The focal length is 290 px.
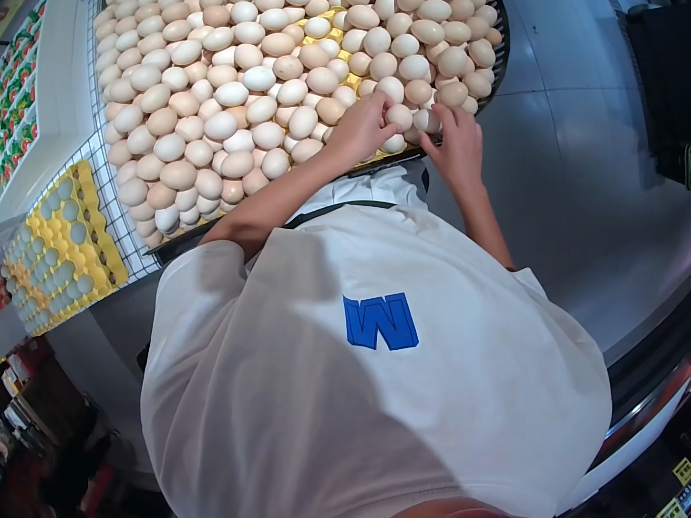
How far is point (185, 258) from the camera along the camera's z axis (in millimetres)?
311

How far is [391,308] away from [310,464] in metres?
0.127

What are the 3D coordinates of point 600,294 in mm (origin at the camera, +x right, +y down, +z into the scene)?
(2088, 303, 1714)

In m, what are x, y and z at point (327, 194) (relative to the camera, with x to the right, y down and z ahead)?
(-0.027, -0.092, 0.411)

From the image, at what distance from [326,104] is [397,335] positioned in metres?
0.364

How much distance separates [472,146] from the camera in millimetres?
358

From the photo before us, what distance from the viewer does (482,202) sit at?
377 millimetres

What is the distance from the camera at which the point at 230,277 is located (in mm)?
285

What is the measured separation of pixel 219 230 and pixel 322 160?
0.154 m

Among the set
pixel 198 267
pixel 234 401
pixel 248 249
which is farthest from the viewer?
pixel 248 249

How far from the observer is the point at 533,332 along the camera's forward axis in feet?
0.598

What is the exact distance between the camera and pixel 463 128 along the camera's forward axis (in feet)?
1.173

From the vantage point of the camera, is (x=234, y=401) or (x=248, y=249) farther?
(x=248, y=249)

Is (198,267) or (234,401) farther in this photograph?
(198,267)

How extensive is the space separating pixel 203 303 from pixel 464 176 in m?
0.355

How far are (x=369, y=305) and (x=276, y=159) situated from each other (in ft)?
0.988

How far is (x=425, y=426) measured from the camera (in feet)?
0.488

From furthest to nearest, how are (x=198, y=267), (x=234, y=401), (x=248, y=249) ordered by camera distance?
(x=248, y=249) → (x=198, y=267) → (x=234, y=401)

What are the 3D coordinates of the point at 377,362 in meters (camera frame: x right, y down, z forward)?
(0.019, 0.066, 0.178)

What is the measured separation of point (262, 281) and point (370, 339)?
0.356ft

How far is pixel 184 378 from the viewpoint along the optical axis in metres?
0.182

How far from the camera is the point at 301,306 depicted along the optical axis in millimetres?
215
